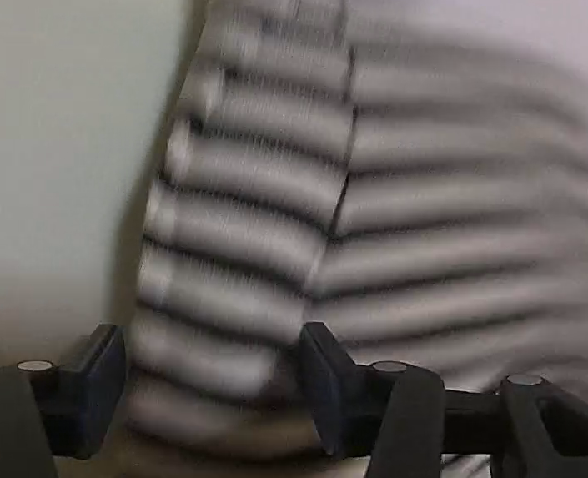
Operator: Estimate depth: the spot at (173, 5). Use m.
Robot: 0.196
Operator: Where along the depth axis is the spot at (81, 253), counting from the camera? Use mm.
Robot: 169
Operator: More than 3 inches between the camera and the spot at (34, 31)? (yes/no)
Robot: Yes.
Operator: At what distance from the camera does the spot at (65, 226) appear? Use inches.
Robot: 6.6
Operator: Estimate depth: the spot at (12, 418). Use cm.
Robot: 8.1
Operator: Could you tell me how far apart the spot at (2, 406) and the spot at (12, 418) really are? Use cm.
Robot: 0.4
